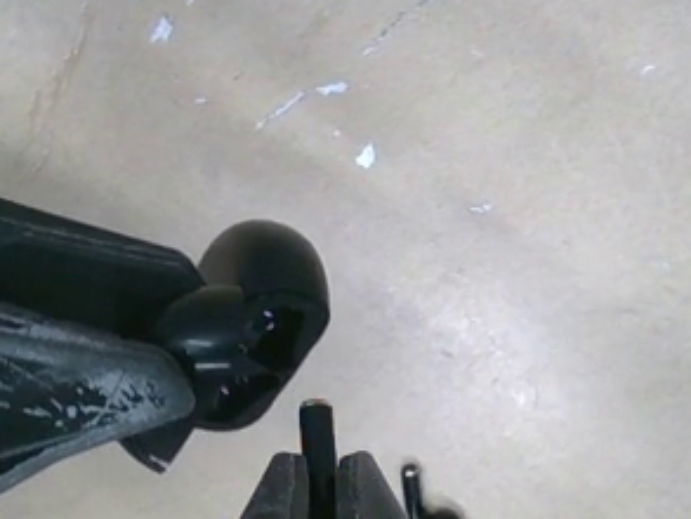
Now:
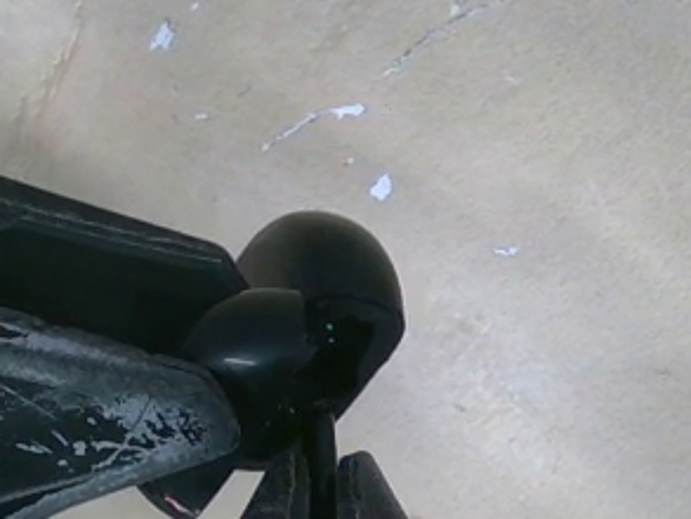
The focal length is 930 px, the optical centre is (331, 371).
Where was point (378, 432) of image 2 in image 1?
[373, 382]
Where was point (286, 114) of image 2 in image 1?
[277, 94]
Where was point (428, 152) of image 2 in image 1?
[406, 122]
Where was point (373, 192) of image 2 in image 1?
[359, 161]
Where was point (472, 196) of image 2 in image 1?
[448, 160]
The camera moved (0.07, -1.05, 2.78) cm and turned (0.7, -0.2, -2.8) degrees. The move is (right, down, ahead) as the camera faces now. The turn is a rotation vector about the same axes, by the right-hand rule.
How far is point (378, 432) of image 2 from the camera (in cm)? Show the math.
Match in image 1: (373, 382)
Lens distortion: small
Without the rotation = (373, 382) rotated by (-0.7, 0.2, 2.8) degrees = (375, 395)
Parallax in y = 395 - 432 = -37 px
Pixels from centre = 395 - 371 = 24 px
Depth = (focal length · move down - pixels from centre · move ahead) / parallax = (930 · (-1.05) - 24 · 2.78) / (-37) = (-976.5 - 66.72) / (-37) = -1043.22 / (-37) = 28.2 cm
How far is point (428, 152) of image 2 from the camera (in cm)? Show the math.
Match in image 1: (406, 122)
Lens distortion: small
Without the rotation = (406, 122) rotated by (-0.7, 0.2, 2.8) degrees = (421, 138)
Parallax in y = 138 - 152 = -14 px
Pixels from centre = 138 - 371 = -233 px
Depth = (focal length · move down - pixels from centre · move ahead) / parallax = (930 · (-1.05) - (-233) · 2.78) / (-14) = (-976.5 - (-647.74)) / (-14) = -328.76 / (-14) = 23.5 cm
